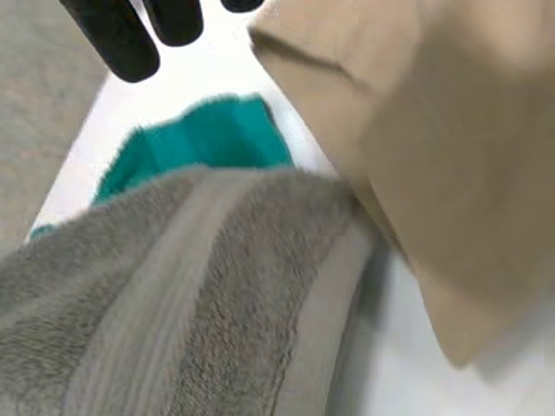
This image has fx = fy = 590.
depth to the teal cloth @ column 195, row 144: 38.4 cm
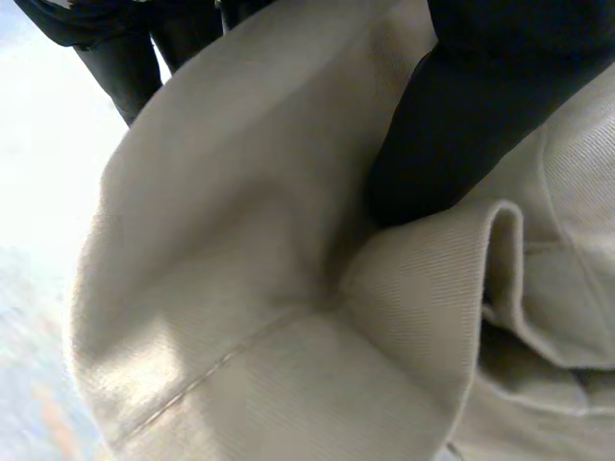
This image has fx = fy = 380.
depth to the surface at column 99, row 158: 60.3 cm
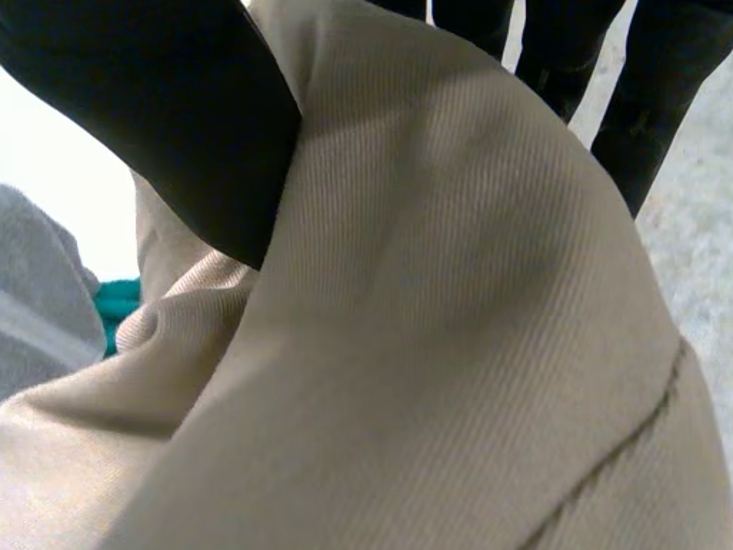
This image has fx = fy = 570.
depth to the green cloth @ column 119, row 300: 62.2 cm
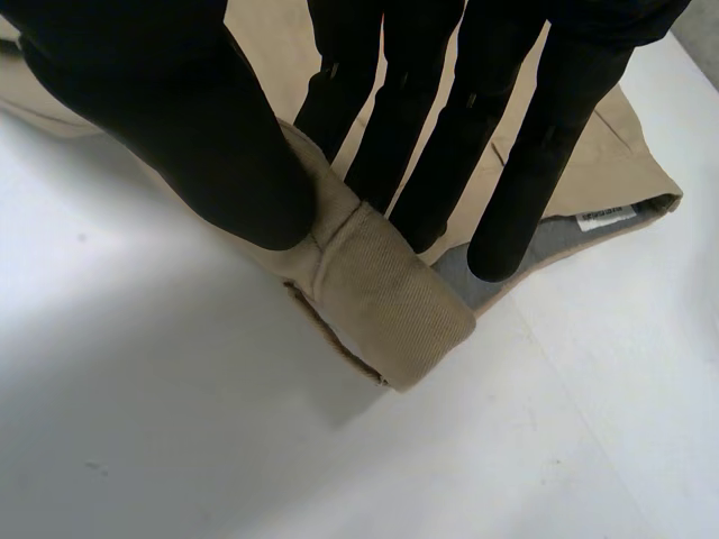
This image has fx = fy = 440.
depth to the surface at column 181, row 517: 13.9 cm
